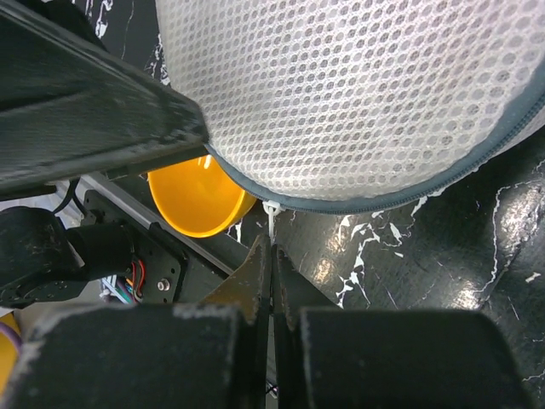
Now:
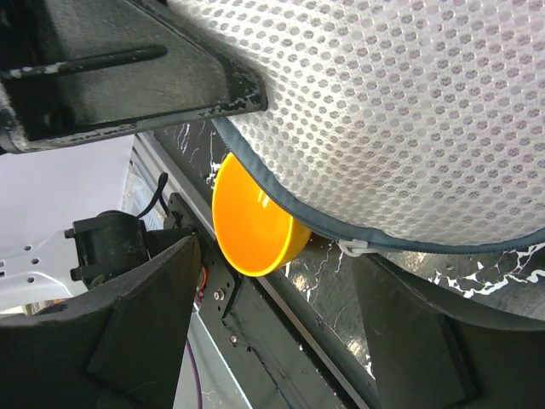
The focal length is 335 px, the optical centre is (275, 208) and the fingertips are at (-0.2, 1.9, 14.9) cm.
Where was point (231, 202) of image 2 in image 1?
[170, 173]
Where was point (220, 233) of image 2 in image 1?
[164, 207]
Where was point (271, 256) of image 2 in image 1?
[224, 215]
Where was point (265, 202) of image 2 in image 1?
[206, 164]
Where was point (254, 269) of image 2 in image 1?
[206, 230]
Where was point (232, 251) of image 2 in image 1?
[179, 221]
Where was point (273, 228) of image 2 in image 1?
[220, 189]
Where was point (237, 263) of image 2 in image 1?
[187, 230]
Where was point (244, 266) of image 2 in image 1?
[195, 230]
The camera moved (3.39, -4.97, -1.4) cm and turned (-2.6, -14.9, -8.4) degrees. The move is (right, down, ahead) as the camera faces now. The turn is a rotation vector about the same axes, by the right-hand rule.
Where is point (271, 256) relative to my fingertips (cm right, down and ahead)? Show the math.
Same point in image 1: (224, 215)
Lens distortion: small
Without the rotation = (224, 215) rotated by (2.6, 14.9, 8.4) degrees = (312, 199)
Disparity in y = 199 - 256 = -57 px
Pixels from centre = 199 - 208 = -9 px
Depth = (focal length × move down - pixels from centre × move ahead) / disparity = (335 × (-4.97) - (-9) × (-1.4)) / (-57) = (-1664.95 - 12.6) / (-57) = -1677.55 / (-57) = 29.4 cm
Right of the camera = (x - centre x) × depth / focal length = (271 - 275) × 29.4 / 335 = -0.4 cm
Down from the camera = (y - centre y) × depth / focal length = (256 - 208) × 29.4 / 335 = 4.2 cm
From the fingertips = (right, down, depth) - fingertips = (-0.4, 4.2, 29.4) - (-0.2, 1.9, 14.9) = (-0.2, 2.3, 14.5) cm
Would the fingertips close on that exact spot? no
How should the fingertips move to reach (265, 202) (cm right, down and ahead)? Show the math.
Same point in image 1: (206, 164)
Lens distortion: small
Without the rotation = (206, 164) rotated by (2.6, 14.9, 8.4) degrees = (302, 146)
Disparity in y = 146 - 202 = -56 px
Pixels from centre = 146 - 208 = -62 px
Depth = (focal length × move down - pixels from centre × move ahead) / disparity = (335 × (-4.97) - (-62) × (-1.4)) / (-56) = (-1664.95 - 86.8) / (-56) = -1751.75 / (-56) = 31.3 cm
Right of the camera = (x - centre x) × depth / focal length = (265 - 275) × 31.3 / 335 = -0.9 cm
Down from the camera = (y - centre y) × depth / focal length = (202 - 208) × 31.3 / 335 = -0.6 cm
From the fingertips = (right, down, depth) - fingertips = (-0.9, -0.6, 31.3) - (-0.2, 1.9, 14.9) = (-0.7, -2.5, 16.4) cm
Would the fingertips close on that exact spot? no
